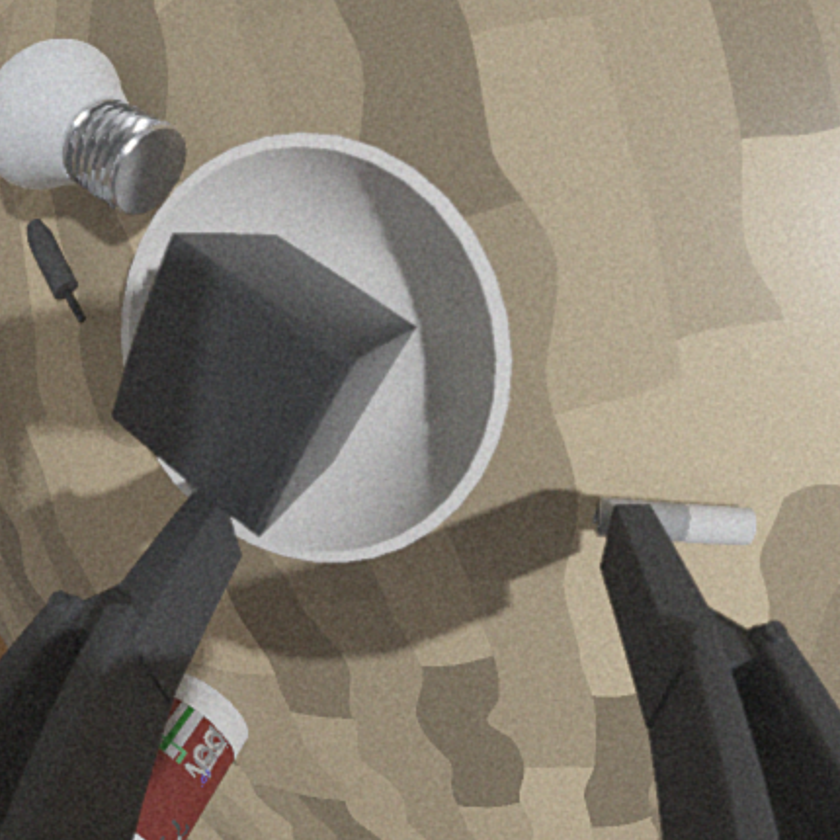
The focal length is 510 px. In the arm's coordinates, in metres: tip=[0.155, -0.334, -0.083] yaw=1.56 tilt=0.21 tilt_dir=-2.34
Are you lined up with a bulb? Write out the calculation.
Bulb: at (77, 129)
Spot straight below the gripper: (415, 535)
Error right in the picture: about -0.084 m
Error up in the picture: about 0.103 m
Picture right, in the arm's axes = (cos(yaw), sin(yaw)) = (cos(1.56), sin(1.56)) = (0.011, 1.000)
Picture up, in the arm's axes = (-sin(yaw), cos(yaw)) = (-1.000, 0.011)
Move = error right * picture right + error up * picture up = -0.084 * (0.011, 1.000) + 0.103 * (-1.000, 0.011) = (-0.104, -0.083) m
New position = tip + move = (0.155, -0.334) + (-0.104, -0.083) = (0.051, -0.417) m
Length of the move = sqrt((-0.104)^2 + (-0.083)^2) = 0.133 m
Lined up (within 0.02 m)? 0.133 >= 0.02, so no
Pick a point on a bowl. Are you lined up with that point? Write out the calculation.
Bowl: at (403, 270)
Spot straight below the gripper: (415, 535)
Error right in the picture: about -0.007 m
Error up in the picture: about 0.061 m
Picture right, in the arm's axes = (cos(yaw), sin(yaw)) = (cos(1.56), sin(1.56)) = (0.011, 1.000)
Picture up, in the arm's axes = (-sin(yaw), cos(yaw)) = (-1.000, 0.011)
Move = error right * picture right + error up * picture up = -0.007 * (0.011, 1.000) + 0.061 * (-1.000, 0.011) = (-0.061, -0.006) m
New position = tip + move = (0.155, -0.334) + (-0.061, -0.006) = (0.094, -0.340) m
Length of the move = sqrt((-0.061)^2 + (-0.006)^2) = 0.061 m
Lined up (within 0.02 m)? 0.061 >= 0.02, so no
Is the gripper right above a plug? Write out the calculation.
Plug: at (53, 266)
Spot straight below the gripper: (415, 535)
Error right in the picture: about -0.133 m
Error up in the picture: about 0.071 m
Picture right, in the arm's axes = (cos(yaw), sin(yaw)) = (cos(1.56), sin(1.56)) = (0.011, 1.000)
Picture up, in the arm's axes = (-sin(yaw), cos(yaw)) = (-1.000, 0.011)
Move = error right * picture right + error up * picture up = -0.133 * (0.011, 1.000) + 0.071 * (-1.000, 0.011) = (-0.072, -0.132) m
New position = tip + move = (0.155, -0.334) + (-0.072, -0.132) = (0.083, -0.466) m
Length of the move = sqrt((-0.072)^2 + (-0.132)^2) = 0.150 m
Lined up (within 0.02 m)? 0.150 >= 0.02, so no
